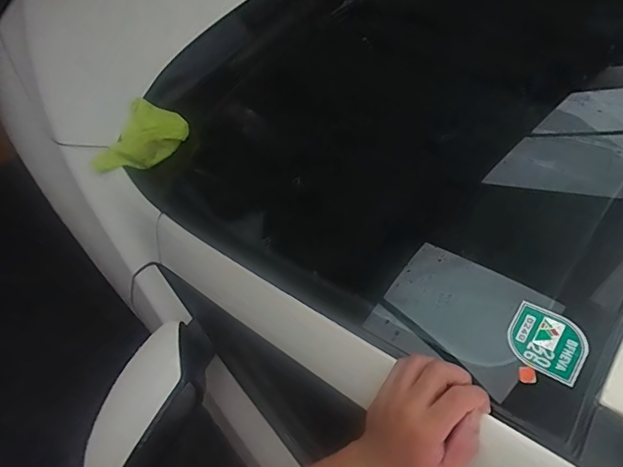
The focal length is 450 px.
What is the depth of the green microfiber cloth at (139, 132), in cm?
92.7
